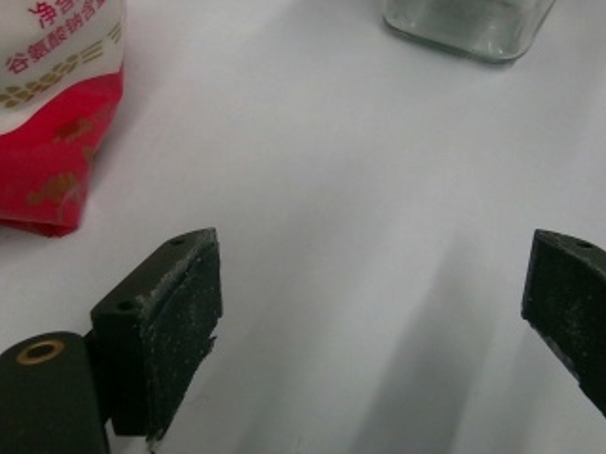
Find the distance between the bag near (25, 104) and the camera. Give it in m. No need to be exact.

0.11 m.

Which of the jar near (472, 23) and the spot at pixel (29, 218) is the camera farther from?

The jar near (472, 23).

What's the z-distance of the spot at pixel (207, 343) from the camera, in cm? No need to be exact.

9 cm.

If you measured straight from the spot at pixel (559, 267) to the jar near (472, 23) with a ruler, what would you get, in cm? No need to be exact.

16 cm.

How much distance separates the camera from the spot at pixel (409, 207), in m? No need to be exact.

0.15 m.

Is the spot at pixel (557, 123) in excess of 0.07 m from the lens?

Yes.

